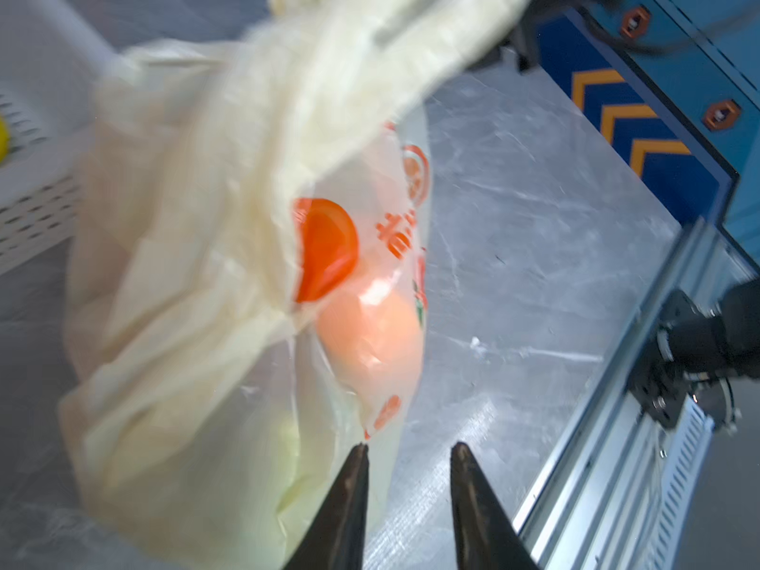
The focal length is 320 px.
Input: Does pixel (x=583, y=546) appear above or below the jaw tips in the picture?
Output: below
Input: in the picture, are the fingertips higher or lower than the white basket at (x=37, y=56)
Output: lower
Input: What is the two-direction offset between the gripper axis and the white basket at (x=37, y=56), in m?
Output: 0.248 metres left and 0.117 metres up
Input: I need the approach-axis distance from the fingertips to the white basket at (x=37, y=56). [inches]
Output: 7.4 inches
